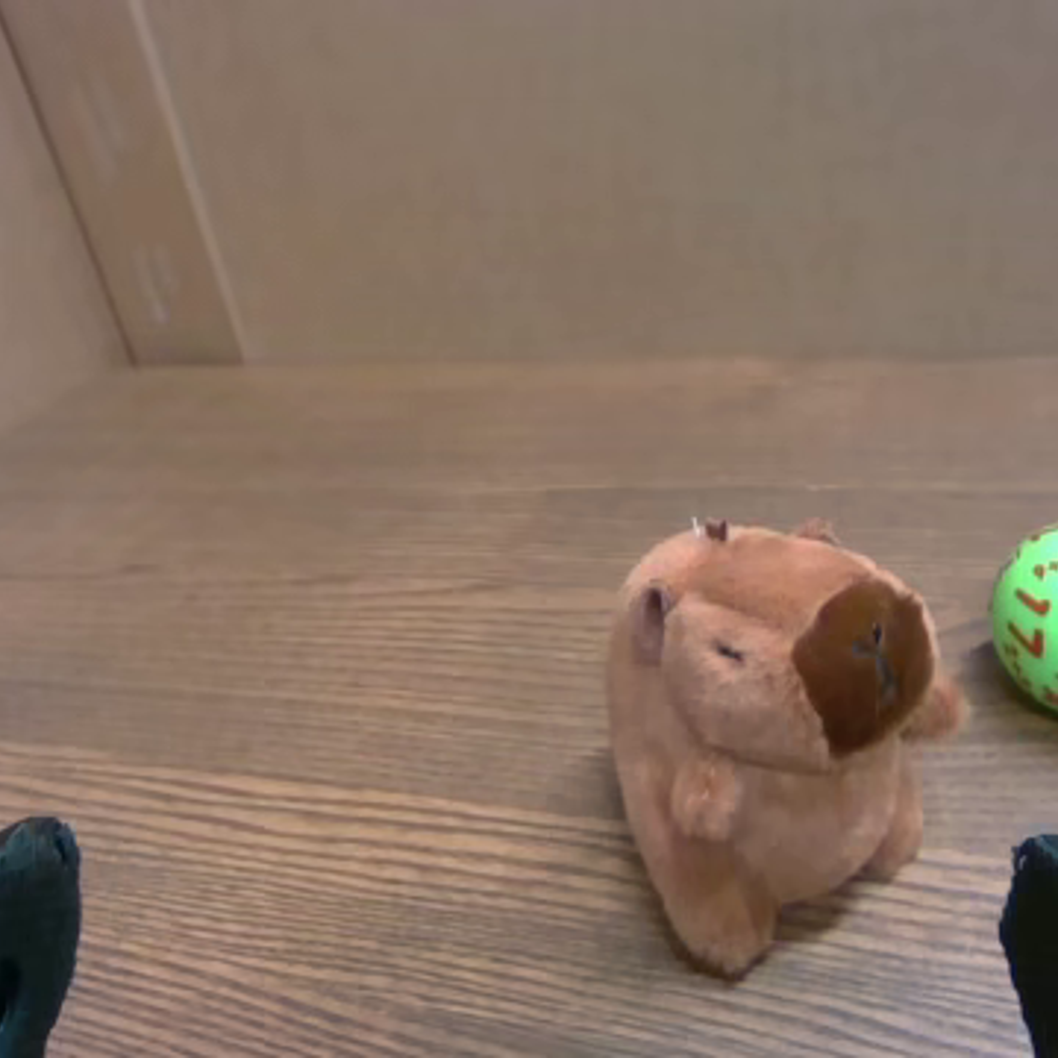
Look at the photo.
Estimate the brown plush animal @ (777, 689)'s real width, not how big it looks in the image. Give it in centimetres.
Close to 9 centimetres.
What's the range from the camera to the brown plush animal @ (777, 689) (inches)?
It's 8 inches away.
